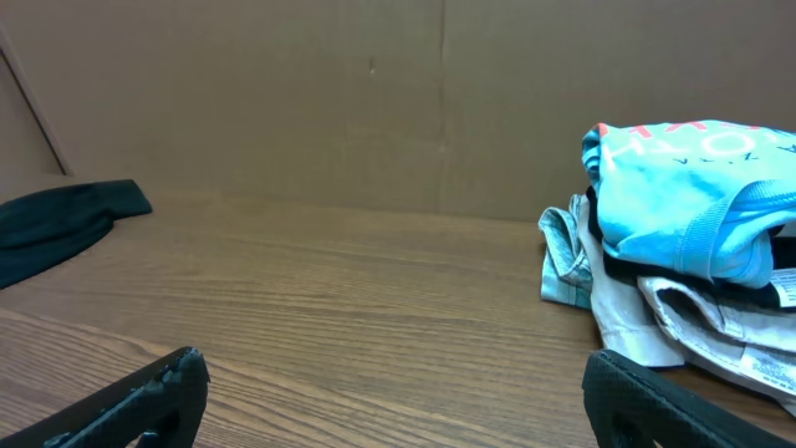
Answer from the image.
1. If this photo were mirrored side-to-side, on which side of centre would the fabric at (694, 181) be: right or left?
left
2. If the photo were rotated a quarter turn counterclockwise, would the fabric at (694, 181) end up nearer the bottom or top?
top
